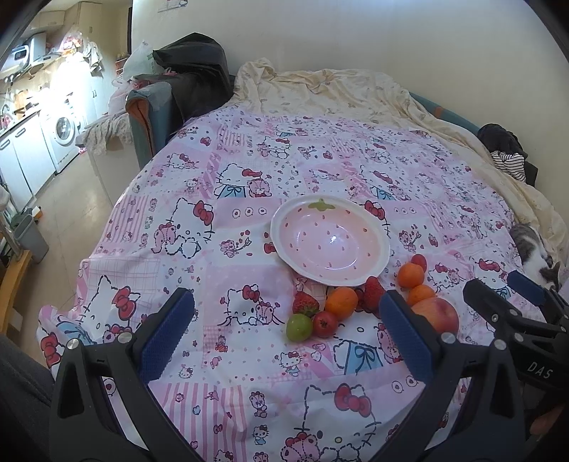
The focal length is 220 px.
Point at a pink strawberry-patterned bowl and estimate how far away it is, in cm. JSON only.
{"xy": [326, 238], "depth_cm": 37.1}
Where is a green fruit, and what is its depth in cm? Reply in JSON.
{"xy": [299, 326], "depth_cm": 22.3}
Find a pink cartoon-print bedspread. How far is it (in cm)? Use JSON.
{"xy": [245, 393], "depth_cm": 15.8}
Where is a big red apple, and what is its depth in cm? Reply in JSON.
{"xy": [437, 310], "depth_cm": 19.8}
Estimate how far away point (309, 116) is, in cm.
85.7
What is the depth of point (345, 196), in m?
0.435
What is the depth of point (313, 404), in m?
0.161
